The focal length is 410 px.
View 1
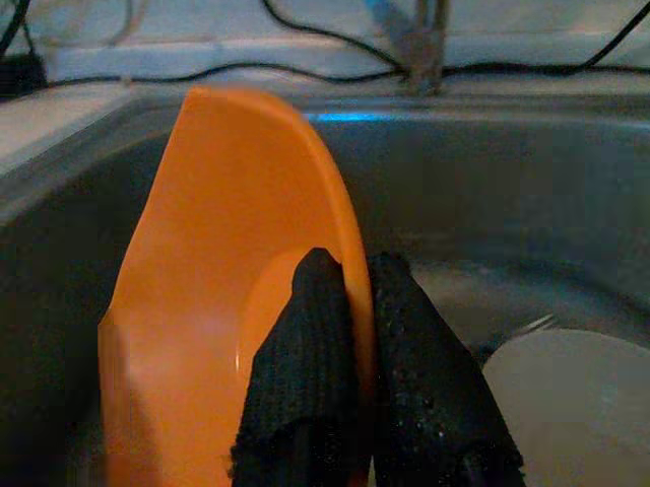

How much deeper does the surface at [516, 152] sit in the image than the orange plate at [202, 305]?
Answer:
13.2 centimeters.
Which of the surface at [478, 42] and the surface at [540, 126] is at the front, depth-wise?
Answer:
The surface at [540, 126].
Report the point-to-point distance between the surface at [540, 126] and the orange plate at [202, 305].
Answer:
29.1 centimeters.
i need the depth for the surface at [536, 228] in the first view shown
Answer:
36.7 centimeters.
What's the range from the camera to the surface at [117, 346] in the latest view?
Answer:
21.9 centimeters.
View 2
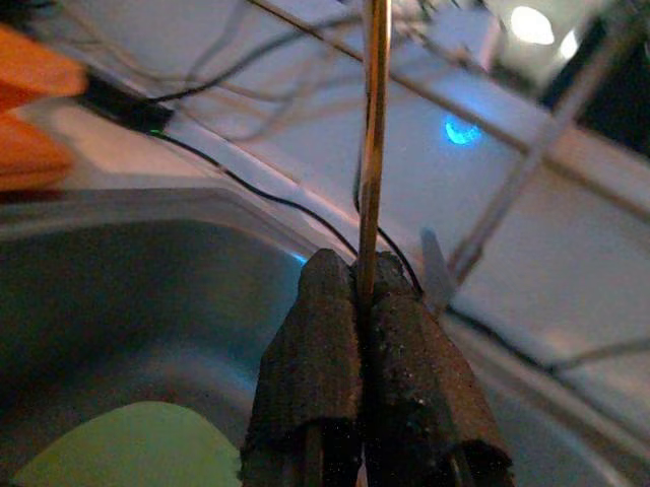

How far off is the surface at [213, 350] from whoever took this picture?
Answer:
42.5 centimeters.
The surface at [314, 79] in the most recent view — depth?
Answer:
47.7 centimeters.
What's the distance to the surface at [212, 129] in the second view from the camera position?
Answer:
53.6 centimeters.
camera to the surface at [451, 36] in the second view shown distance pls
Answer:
41.2 centimeters.
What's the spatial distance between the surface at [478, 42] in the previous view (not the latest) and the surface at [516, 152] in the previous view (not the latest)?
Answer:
12.7 centimeters.
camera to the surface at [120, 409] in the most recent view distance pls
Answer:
33.3 centimeters.
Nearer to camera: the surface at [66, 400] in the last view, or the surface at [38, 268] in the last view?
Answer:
The surface at [38, 268] in the last view.
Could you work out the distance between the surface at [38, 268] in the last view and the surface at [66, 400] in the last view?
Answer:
13.3 centimeters.
